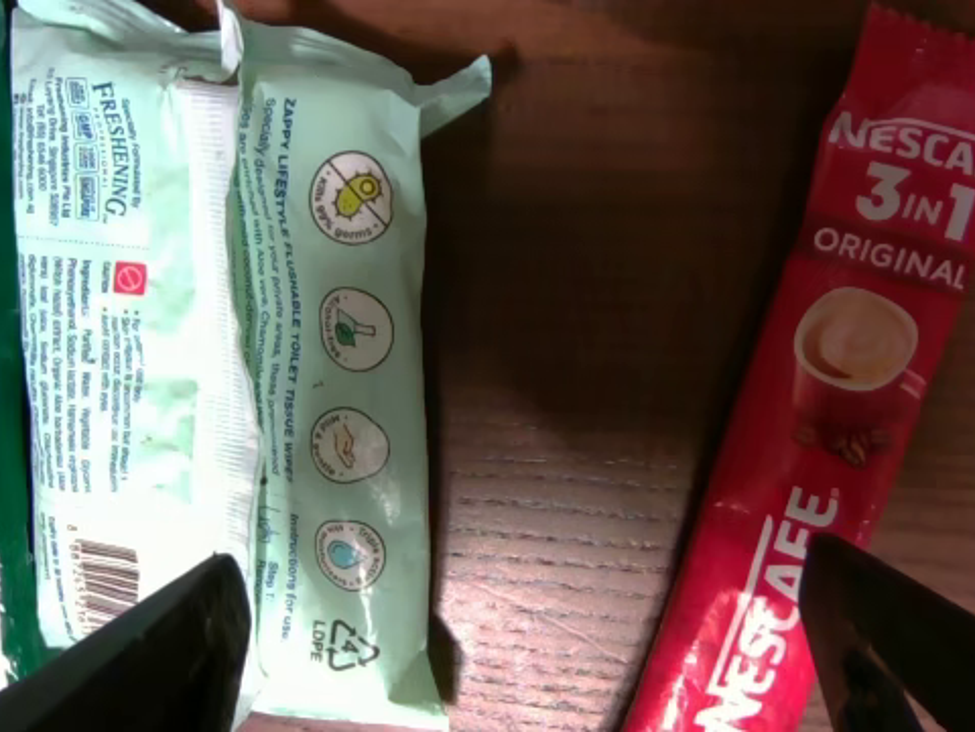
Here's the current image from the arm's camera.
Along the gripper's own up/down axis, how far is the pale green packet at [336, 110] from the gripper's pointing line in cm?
up 6.5

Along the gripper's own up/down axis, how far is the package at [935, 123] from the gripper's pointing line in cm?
up 6.3

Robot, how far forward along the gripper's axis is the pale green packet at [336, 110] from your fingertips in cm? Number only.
2.8

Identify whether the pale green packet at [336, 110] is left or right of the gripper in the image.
left

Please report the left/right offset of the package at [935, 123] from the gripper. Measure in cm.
right 6.7

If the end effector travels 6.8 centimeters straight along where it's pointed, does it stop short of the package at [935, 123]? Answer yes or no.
No

